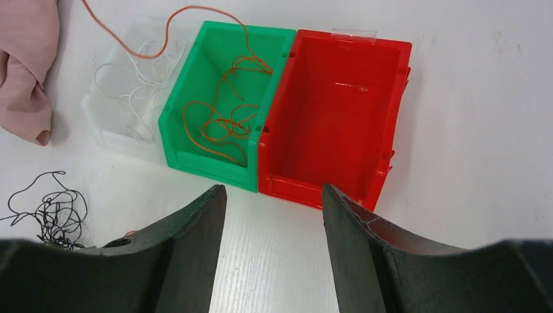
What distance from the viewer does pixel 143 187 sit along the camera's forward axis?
0.379 meters

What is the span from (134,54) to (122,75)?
0.033 m

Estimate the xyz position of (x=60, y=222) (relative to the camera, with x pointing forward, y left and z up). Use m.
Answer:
(0.388, 0.298, -0.090)

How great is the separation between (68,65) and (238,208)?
418 mm

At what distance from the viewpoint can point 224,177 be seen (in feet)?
1.051

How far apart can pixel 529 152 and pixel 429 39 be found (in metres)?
0.174

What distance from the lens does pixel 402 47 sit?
0.275 meters

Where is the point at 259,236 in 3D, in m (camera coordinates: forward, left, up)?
(0.324, 0.017, -0.091)

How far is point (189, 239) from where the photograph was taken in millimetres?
87

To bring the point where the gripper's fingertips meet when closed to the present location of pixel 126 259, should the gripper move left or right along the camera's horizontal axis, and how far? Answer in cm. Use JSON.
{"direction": "left", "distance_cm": 2.6}

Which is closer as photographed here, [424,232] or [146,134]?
[424,232]

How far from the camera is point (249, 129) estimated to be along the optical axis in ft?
1.206

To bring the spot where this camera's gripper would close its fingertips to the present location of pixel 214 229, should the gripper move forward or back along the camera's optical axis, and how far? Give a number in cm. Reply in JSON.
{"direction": "back", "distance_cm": 3.0}

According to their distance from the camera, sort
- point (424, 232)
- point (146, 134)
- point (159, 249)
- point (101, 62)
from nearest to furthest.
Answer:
point (159, 249), point (424, 232), point (146, 134), point (101, 62)

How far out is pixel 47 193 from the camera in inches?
16.16

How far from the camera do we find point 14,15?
1.620 feet

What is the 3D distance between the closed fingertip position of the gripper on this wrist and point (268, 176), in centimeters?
14.3

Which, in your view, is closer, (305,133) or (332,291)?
(332,291)

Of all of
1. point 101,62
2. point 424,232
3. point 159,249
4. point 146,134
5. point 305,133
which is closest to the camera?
point 159,249

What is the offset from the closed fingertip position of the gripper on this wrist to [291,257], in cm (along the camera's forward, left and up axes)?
(16.0, -1.9, -9.4)

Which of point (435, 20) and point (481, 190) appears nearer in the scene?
point (481, 190)

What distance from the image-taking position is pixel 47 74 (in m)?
0.496

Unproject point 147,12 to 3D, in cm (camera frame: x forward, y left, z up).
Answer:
(49.2, 22.5, 25.5)

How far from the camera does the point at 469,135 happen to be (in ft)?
1.018

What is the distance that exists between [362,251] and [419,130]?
0.948ft

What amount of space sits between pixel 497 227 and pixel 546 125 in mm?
125

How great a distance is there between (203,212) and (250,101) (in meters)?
0.295
